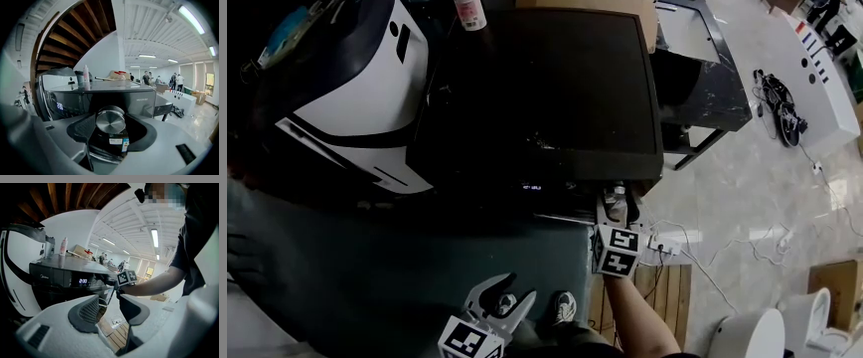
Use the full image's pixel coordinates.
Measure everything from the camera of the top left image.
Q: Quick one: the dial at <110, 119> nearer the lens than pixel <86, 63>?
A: Yep.
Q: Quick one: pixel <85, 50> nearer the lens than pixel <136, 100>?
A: Nope.
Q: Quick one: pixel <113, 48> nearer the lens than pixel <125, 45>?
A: Yep.
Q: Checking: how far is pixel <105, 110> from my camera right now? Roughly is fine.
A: Roughly 0.09 m.
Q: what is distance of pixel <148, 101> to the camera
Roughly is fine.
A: Roughly 0.10 m.
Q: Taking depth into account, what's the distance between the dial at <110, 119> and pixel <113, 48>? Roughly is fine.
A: Roughly 1.81 m.
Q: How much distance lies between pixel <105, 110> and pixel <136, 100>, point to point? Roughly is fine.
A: Roughly 0.07 m.
